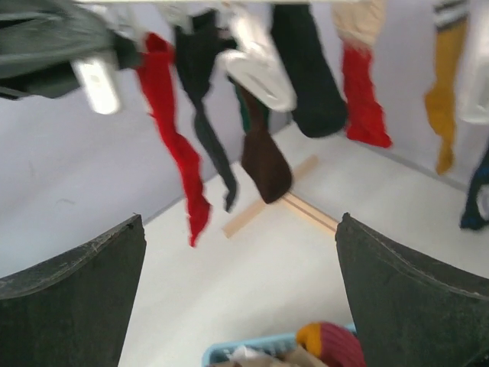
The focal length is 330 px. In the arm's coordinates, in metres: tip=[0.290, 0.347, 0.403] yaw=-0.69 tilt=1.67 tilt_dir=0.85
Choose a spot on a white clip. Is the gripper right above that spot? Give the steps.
White clip: at (252, 64)
Where the gripper would land: below the image
Gap right in the image ≈ 0.015 m
Gap up in the image ≈ 0.073 m
Image right, in the arm's axes = (cos(yaw), sin(yaw)) = (cos(-0.69), sin(-0.69)) = (0.771, -0.637)
Image up, in the arm's axes = (-sin(yaw), cos(yaw)) = (0.637, 0.771)
Move = gap right × image right + gap up × image up = 0.015 × (0.771, -0.637) + 0.073 × (0.637, 0.771) = (0.058, 0.047) m
New position = tip + move = (0.290, 0.347) + (0.058, 0.047) = (0.348, 0.394) m
Length of the move = √(0.058² + 0.047²) = 0.075 m
Lined up (within 0.02 m)? 0.075 ≥ 0.02, so no
